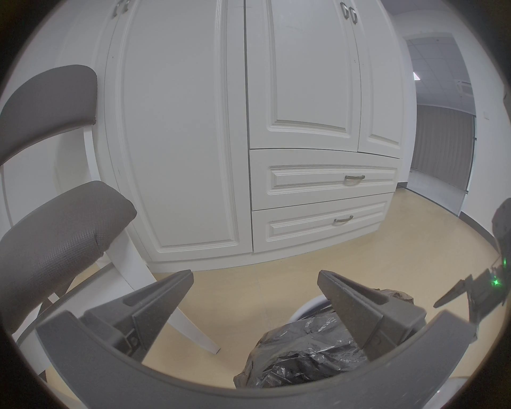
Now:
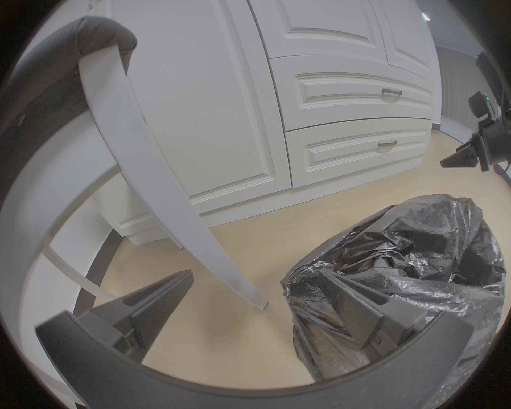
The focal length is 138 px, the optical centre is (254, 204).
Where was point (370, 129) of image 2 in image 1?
[328, 208]
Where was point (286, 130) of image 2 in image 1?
[253, 209]
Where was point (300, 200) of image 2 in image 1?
[259, 261]
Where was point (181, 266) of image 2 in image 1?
hidden
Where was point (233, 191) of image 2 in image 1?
[201, 249]
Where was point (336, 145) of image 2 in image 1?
[295, 222]
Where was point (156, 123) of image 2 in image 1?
[143, 181]
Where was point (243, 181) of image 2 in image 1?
[211, 243]
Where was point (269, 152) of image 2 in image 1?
[236, 224]
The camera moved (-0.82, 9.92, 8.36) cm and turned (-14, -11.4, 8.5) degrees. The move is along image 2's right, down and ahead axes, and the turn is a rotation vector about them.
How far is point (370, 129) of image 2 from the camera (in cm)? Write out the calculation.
Same point in image 1: (328, 208)
Lens distortion: too large to triangulate
Estimated depth ≈ 32.2 cm
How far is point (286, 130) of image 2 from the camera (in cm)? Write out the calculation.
Same point in image 1: (253, 209)
Lens distortion: too large to triangulate
Estimated depth ≈ 32.4 cm
